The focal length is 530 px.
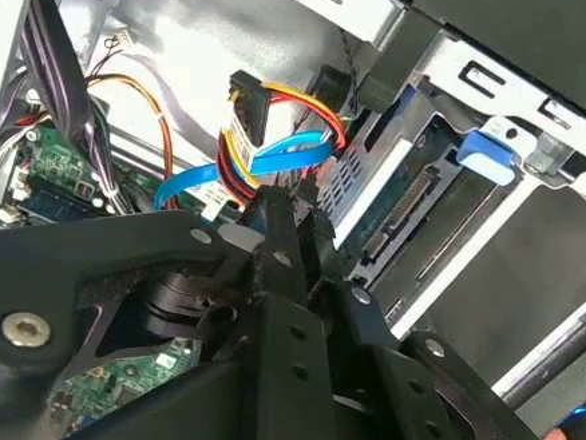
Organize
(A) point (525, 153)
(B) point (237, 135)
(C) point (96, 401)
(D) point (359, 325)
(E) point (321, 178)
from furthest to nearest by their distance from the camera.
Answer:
(C) point (96, 401)
(E) point (321, 178)
(B) point (237, 135)
(A) point (525, 153)
(D) point (359, 325)

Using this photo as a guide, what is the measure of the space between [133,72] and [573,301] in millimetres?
252

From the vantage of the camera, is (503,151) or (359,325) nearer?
(359,325)

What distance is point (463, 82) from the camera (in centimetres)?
14.5

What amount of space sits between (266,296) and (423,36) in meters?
0.083

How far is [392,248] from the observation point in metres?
0.188

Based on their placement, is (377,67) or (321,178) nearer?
(377,67)

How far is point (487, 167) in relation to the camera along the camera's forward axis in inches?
6.46

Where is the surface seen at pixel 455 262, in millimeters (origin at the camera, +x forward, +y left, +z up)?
(189, -56, -15)

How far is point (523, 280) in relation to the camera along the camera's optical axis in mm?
244

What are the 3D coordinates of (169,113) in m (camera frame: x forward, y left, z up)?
(0.322, 0.075, 0.065)

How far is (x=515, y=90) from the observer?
5.75 inches

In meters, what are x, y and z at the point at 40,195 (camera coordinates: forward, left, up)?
(0.314, 0.154, 0.015)

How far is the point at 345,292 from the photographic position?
13.0 cm

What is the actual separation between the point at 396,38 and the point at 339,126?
9.5cm

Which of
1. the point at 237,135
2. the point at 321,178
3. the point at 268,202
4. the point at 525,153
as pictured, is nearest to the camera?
the point at 268,202

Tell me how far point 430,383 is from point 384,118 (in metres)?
0.133

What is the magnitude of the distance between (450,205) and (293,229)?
0.068m

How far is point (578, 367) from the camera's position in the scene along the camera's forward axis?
185mm

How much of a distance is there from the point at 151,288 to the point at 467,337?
7.90 inches

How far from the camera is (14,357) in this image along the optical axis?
0.199ft

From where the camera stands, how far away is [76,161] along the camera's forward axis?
0.318 metres
